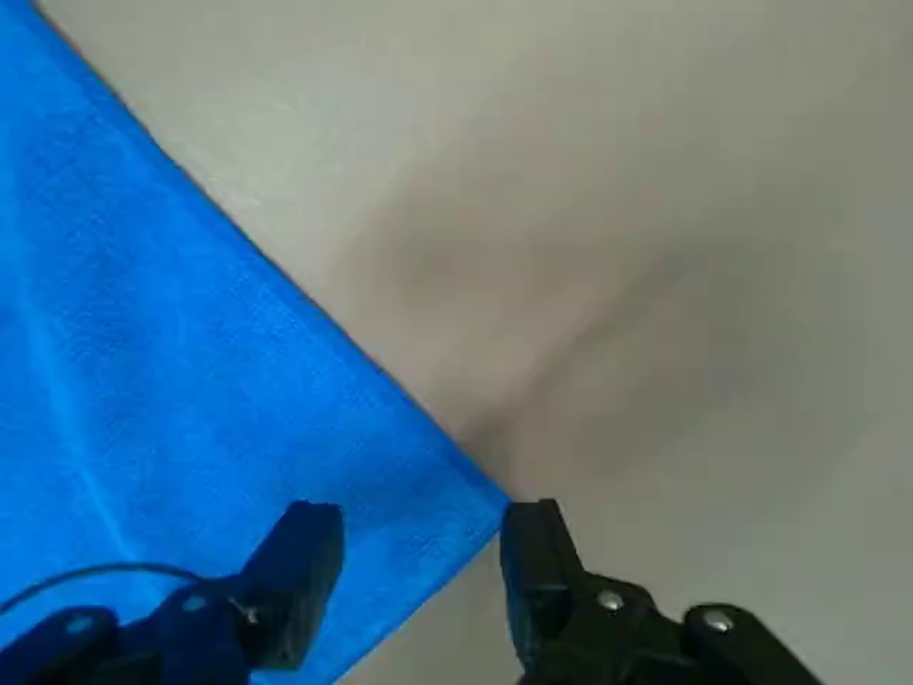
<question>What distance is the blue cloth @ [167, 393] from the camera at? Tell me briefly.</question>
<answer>It's 166 millimeters away.</answer>
